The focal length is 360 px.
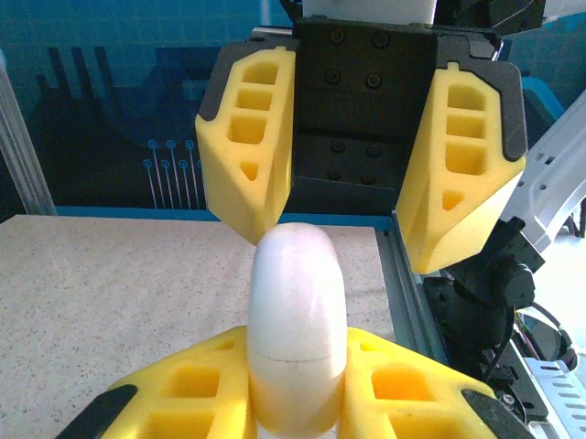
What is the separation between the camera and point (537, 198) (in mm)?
307

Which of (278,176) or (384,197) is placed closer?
(278,176)

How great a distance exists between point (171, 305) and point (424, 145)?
1.402 feet

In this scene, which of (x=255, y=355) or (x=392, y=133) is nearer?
(x=255, y=355)

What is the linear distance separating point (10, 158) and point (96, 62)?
0.263 meters

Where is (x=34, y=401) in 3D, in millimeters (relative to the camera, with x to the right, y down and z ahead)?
(-249, 176, 340)

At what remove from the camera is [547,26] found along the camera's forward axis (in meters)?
0.537

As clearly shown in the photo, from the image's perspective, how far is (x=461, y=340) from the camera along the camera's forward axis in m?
0.375

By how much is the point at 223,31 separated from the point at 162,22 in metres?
0.103

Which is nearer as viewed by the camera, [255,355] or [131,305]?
[255,355]

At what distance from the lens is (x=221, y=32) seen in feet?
1.884

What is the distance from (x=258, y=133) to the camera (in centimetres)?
10.6

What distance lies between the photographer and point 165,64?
0.606 metres

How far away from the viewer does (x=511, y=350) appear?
38.1 centimetres

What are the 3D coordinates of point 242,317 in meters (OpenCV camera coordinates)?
(-0.062, 0.122, 0.438)

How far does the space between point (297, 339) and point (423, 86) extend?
0.368ft

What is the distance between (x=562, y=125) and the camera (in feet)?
1.046

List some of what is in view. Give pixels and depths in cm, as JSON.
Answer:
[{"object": "charging case", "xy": [298, 339], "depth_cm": 6.3}]
